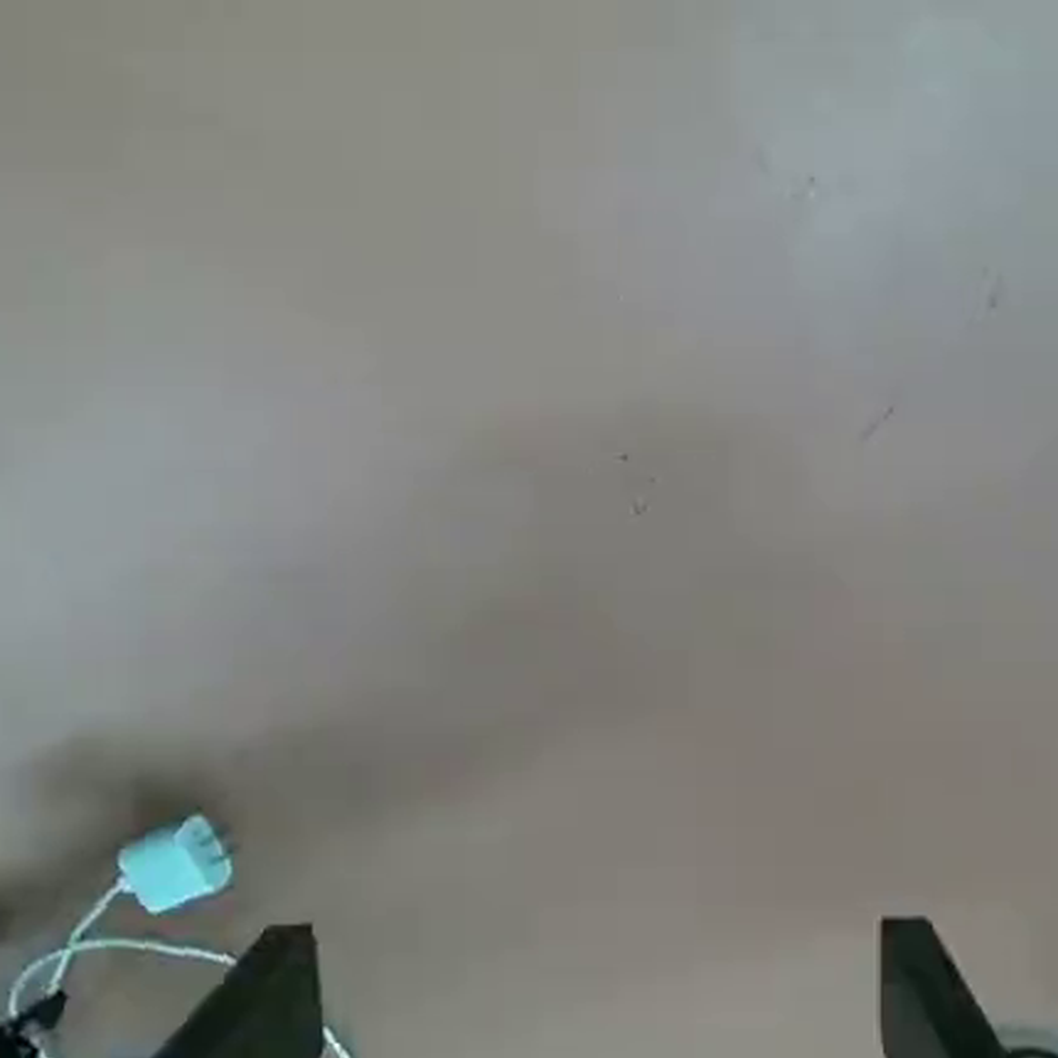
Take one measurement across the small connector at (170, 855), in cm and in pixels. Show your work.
Actual span ≈ 4.5 cm
Edges: (159, 829), (190, 902)
Span in the image = √((190 - 159)² + (902 - 829)²) = 79 px
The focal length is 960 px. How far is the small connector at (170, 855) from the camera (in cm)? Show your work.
Distance = focal length × actual span / span in the image = 960 × 4.5 / 79 = 54.7 cm
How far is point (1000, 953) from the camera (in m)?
0.548
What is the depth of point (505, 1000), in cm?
57.6
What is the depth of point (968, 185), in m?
0.430
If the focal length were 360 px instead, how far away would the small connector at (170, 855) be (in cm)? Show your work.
Distance = focal length × actual span / span in the image = 360 × 4.5 / 79 = 20.5 cm
